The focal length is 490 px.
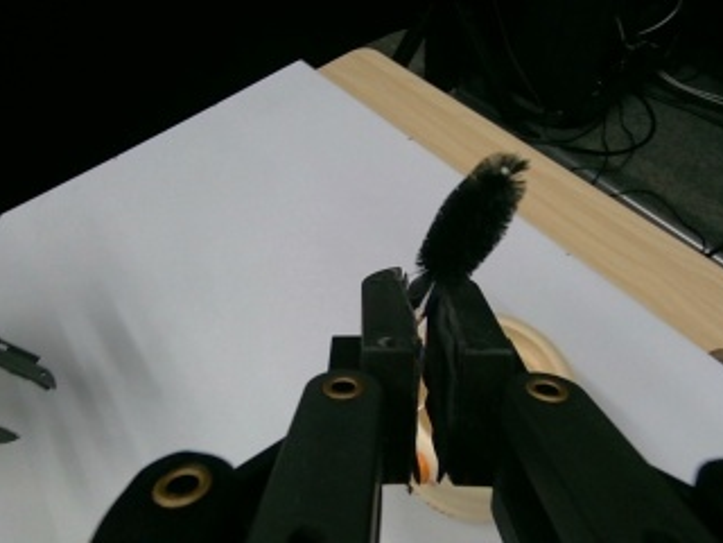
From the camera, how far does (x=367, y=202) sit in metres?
0.458

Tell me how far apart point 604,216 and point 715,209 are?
109.4 centimetres

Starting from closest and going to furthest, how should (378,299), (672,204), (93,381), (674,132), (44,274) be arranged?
(378,299)
(93,381)
(44,274)
(672,204)
(674,132)

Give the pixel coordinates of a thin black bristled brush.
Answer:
(473, 227)

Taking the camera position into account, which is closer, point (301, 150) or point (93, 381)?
point (93, 381)

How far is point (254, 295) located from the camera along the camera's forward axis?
416 mm

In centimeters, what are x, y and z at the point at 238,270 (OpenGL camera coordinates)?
(-10.8, 0.1, -43.3)

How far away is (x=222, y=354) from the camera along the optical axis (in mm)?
389

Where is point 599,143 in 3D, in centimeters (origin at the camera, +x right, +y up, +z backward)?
(70.9, 38.0, -144.9)

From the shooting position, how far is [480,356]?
0.075 meters

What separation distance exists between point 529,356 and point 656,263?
0.735ft

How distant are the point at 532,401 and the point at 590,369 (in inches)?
12.78

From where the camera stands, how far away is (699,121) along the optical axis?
1.453m

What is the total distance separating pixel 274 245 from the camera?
0.443 meters

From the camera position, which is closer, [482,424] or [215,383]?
[482,424]

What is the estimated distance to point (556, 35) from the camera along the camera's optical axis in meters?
1.229

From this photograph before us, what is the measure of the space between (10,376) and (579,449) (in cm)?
46.6

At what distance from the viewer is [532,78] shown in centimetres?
135.7
